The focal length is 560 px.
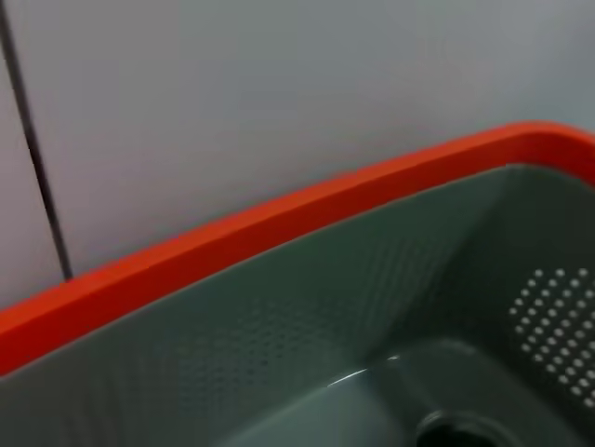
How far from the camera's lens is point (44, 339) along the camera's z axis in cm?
20.6

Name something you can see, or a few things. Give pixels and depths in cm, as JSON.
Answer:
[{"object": "bin wall", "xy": [307, 326], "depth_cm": 31.8}]

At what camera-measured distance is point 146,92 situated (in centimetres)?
21.0

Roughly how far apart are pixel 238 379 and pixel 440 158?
160mm

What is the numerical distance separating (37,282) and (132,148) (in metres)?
0.074

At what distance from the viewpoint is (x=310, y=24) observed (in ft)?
0.759

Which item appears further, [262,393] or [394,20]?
[262,393]

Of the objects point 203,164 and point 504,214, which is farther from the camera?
point 504,214

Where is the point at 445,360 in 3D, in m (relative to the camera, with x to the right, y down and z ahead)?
(0.113, 0.098, 0.416)

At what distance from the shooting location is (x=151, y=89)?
0.211 meters

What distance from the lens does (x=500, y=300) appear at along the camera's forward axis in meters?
0.380

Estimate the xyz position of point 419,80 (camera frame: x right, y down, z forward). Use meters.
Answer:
(0.067, -0.076, 0.297)

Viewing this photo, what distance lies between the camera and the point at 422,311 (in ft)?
1.293

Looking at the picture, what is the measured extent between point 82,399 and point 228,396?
0.323 feet

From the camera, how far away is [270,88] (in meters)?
0.242

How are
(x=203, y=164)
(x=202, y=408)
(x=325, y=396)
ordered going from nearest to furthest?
(x=203, y=164) → (x=202, y=408) → (x=325, y=396)

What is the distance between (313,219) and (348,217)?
2.2 cm

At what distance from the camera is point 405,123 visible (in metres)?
0.315
